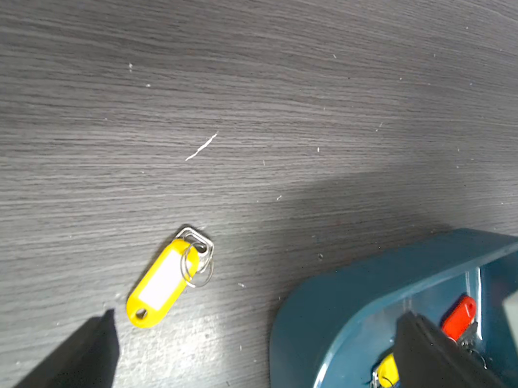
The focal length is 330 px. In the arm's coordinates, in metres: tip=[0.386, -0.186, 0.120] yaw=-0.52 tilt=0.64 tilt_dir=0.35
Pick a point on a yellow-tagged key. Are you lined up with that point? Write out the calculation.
Yellow-tagged key: at (164, 283)
Where the gripper would land if it went straight down: (172, 250)
Error right in the picture ≈ -0.004 m
Error up in the picture ≈ -0.016 m
Picture right, in the arm's axes = (cos(yaw), sin(yaw)) = (cos(-0.52), sin(-0.52)) = (0.868, -0.497)
Picture up, in the arm's axes = (-sin(yaw), cos(yaw)) = (0.497, 0.868)
Move = error right * picture right + error up * picture up = -0.004 * (0.868, -0.497) + (-0.016) * (0.497, 0.868) = (-0.011, -0.012) m
Target = tip + move = (0.386, -0.186) + (-0.011, -0.012) = (0.375, -0.198) m
Distance to move = sqrt((-0.011)^2 + (-0.012)^2) = 0.016 m
Lined up (within 0.02 m)? 0.016 < 0.02, so yes
